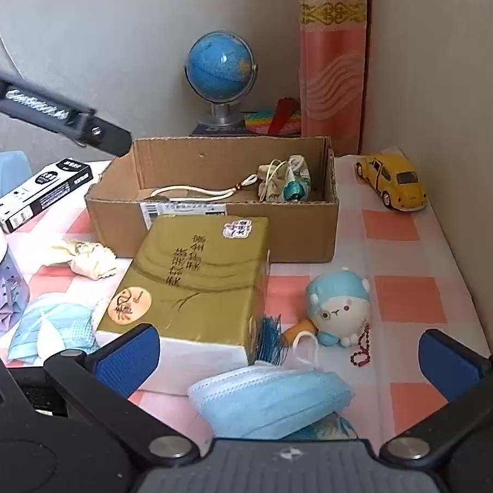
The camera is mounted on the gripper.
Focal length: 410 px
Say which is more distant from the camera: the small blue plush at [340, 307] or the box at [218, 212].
The box
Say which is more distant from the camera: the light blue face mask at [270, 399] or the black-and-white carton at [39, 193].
The black-and-white carton
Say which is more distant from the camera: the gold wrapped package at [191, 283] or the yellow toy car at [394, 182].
The yellow toy car
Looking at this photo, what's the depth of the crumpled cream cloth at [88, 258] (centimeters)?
Approximately 32.9 cm
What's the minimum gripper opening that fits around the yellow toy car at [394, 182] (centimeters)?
Approximately 5.4 cm
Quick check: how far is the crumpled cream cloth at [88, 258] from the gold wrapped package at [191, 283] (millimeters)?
Approximately 140 mm
